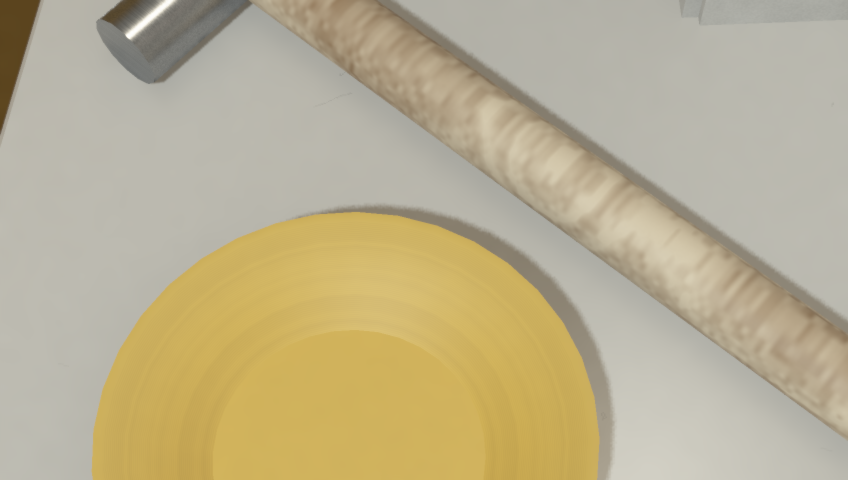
Question: Is it more than 560 millimetres from the camera to the surface at [312, 293]? (yes/no)
Answer: No.

Question: distance camera the surface at [122, 376]
Use mm. No need to be exact.
Answer: 426

Question: Could you tell me how far apart the surface at [506, 377] and the surface at [249, 268] really are? Use mm. No need to be exact.
Answer: 83

Question: If I'm looking through this camera, how far away is the surface at [405, 356]? Use mm. No need to be exact.
Answer: 445

Question: what depth is the surface at [437, 254] at
Use mm. No need to be exact.
Answer: 445

Question: How far is the surface at [122, 376] located from the surface at [506, 410]? Use mm. No need to be exact.
Answer: 111

Question: Guess how far the surface at [249, 268] is from the lens. Use mm. No need to be exact.
Answer: 445

Question: The surface at [506, 410]: less than 600 millimetres from camera? (yes/no)
Answer: Yes.

